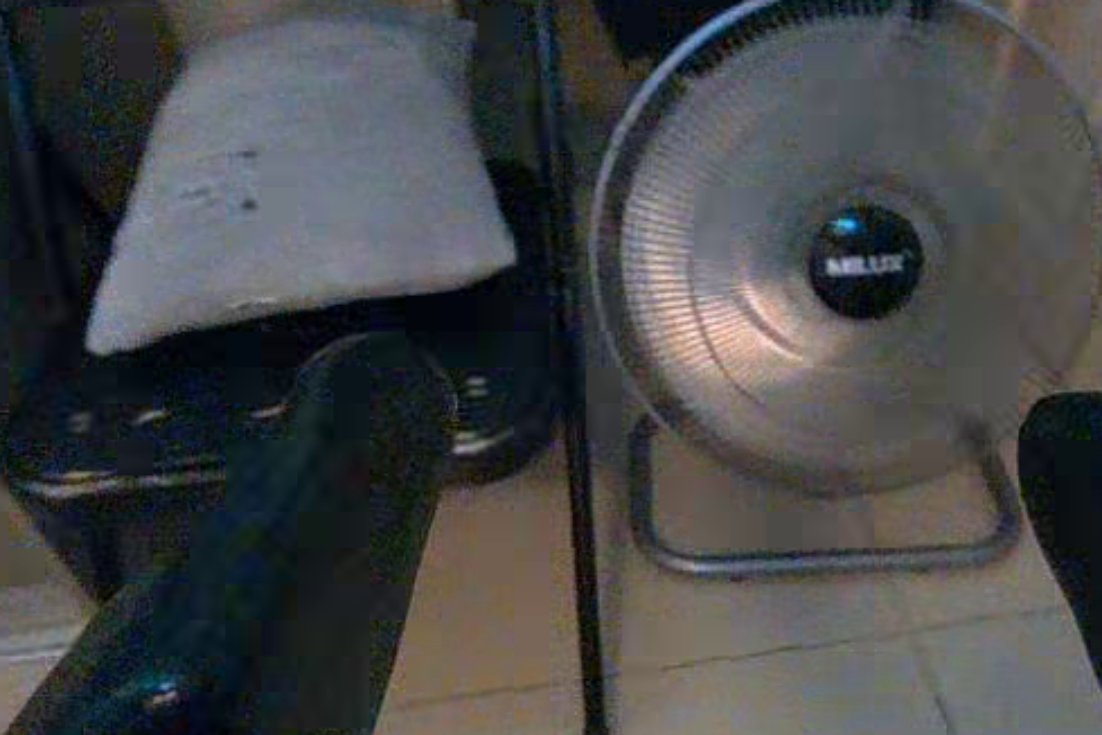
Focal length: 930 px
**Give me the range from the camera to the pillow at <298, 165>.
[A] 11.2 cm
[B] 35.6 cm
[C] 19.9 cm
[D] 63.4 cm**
[D] 63.4 cm

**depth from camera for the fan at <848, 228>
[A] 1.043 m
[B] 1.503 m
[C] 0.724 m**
[C] 0.724 m

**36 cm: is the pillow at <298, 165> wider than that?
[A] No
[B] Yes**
[A] No

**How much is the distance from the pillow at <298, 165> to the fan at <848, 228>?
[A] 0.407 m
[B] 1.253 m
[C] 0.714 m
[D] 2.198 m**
[A] 0.407 m

